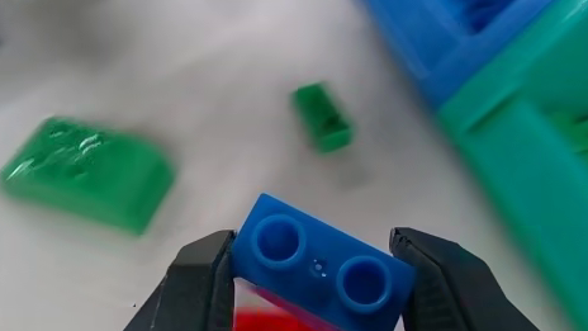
Input: Do you know how wide the larger green brick at pixel [93, 173] is?
Output: The larger green brick at pixel [93, 173]: about 1.4 in.
Input: Please work out how wide the blue brick at pixel [350, 288] is.
Output: About 0.6 in.
Input: In the real world, how long is the blue brick at pixel [350, 288]?
Output: Roughly 1.3 in at its longest.
Input: Of the two, the blue brick at pixel [350, 288] and the larger green brick at pixel [93, 173], which one is farther back?
Output: The larger green brick lies farther out.
